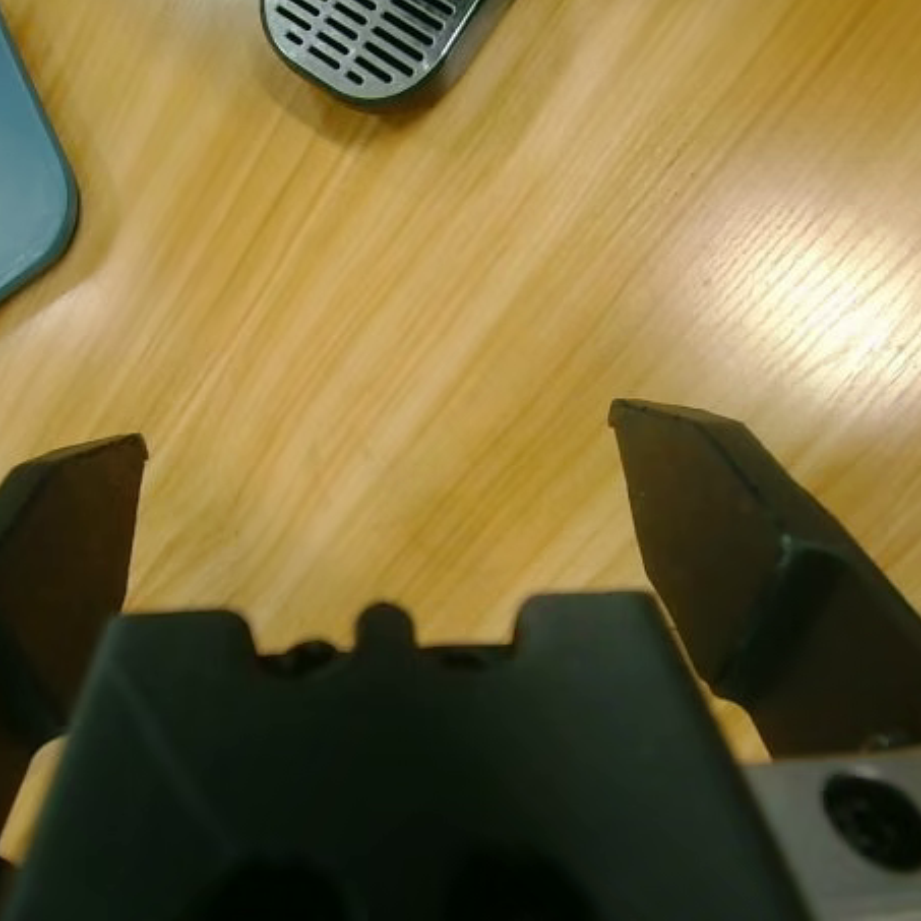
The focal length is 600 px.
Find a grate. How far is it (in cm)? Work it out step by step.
Position in the image: (379, 15)
Edges: (263, 26), (488, 26)
Size in pixels = 488 - 263 = 225 px
Physical size ≈ 8.7 cm
Depth = focal length × physical size / size in pixels = 600 × 8.7 / 225 = 23.2 cm
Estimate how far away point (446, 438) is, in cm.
25.4
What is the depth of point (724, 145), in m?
0.220
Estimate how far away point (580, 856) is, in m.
0.040
